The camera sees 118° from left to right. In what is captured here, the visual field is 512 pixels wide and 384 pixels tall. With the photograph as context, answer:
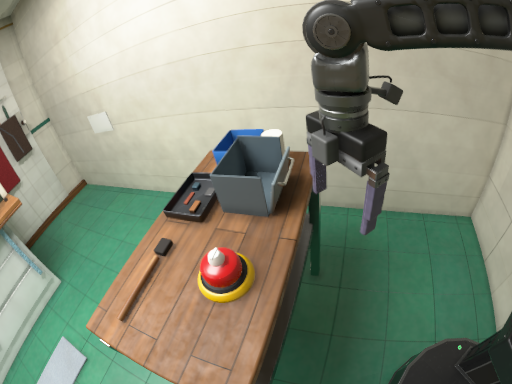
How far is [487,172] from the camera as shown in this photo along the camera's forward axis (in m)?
1.169

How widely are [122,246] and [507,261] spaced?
110.79 inches

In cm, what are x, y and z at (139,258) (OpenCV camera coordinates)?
(-36.4, 20.8, 70.0)

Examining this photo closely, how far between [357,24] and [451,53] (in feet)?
4.182

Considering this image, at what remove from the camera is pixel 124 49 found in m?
1.445

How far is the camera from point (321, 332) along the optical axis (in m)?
1.148

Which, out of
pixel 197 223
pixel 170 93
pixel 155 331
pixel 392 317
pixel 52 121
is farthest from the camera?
pixel 52 121

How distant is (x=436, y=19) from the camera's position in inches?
5.84

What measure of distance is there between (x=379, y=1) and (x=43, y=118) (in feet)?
11.623

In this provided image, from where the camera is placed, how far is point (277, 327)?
2.585 ft

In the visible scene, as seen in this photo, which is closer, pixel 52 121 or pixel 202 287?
pixel 202 287

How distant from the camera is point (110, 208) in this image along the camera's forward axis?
238.1 cm

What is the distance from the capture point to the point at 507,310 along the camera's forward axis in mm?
746

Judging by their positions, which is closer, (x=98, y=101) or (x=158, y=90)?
(x=158, y=90)

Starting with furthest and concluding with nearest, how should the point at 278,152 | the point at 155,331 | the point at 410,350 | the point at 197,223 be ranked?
the point at 410,350, the point at 278,152, the point at 197,223, the point at 155,331

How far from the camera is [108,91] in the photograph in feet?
5.758

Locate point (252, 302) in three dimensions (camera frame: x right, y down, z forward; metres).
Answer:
(-0.008, 0.257, 0.539)

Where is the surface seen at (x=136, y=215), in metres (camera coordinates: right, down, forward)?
(-1.152, 0.227, 2.202)

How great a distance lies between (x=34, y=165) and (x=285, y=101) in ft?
9.793

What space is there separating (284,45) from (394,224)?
1.384 meters

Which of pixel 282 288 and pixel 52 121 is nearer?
pixel 282 288

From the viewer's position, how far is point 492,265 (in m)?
1.022

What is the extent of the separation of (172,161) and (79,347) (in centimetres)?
170.2
